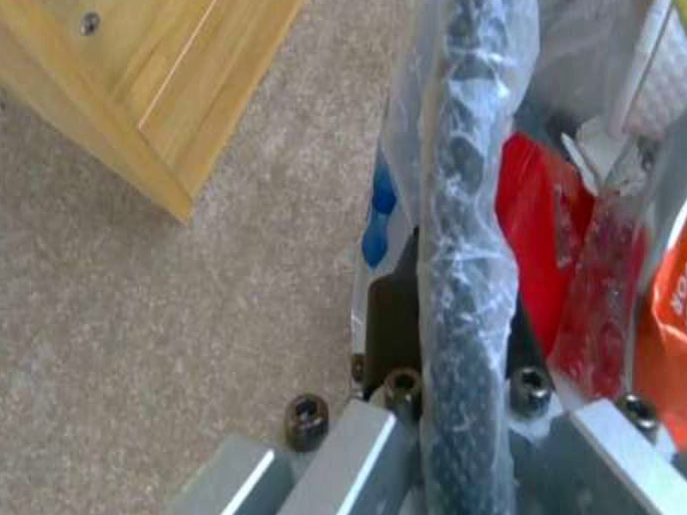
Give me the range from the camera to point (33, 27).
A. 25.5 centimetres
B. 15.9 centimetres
A
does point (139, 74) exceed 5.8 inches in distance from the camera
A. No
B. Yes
B
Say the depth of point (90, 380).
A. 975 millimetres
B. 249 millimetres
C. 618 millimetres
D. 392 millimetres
D
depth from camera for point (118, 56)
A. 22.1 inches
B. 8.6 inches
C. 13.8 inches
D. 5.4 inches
C
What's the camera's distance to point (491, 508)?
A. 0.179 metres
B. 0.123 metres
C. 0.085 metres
C
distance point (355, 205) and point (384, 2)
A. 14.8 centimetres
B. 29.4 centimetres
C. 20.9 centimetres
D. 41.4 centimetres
A
